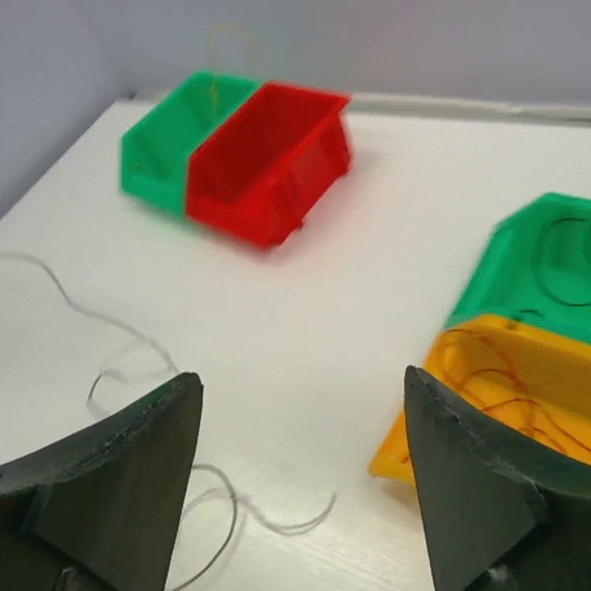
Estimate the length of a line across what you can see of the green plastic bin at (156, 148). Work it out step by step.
Real size ≈ 18.5 cm
Edges: (139, 198), (213, 73)
Size in the image = √((213 − 139)² + (198 − 73)²) = 145 px
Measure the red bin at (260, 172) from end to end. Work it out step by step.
Real size ≈ 18.7 cm
Edges: (215, 227), (328, 92)
Size in the image = √((328 − 215)² + (227 − 92)²) = 176 px
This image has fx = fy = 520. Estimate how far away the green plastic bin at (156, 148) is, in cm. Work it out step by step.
Distance = focal length × real size / size in the image = 520 × 18.5 / 145 = 66.3 cm
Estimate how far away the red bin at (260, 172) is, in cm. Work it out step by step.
Distance = focal length × real size / size in the image = 520 × 18.7 / 176 = 55.2 cm
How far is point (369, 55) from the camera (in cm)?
62.4
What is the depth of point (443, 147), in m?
0.57
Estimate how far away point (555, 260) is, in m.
0.42
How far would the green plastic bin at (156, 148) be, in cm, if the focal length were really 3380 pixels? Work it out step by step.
Distance = focal length × real size / size in the image = 3380 × 18.5 / 145 = 431.2 cm
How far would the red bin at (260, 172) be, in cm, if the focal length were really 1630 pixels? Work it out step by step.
Distance = focal length × real size / size in the image = 1630 × 18.7 / 176 = 173.2 cm
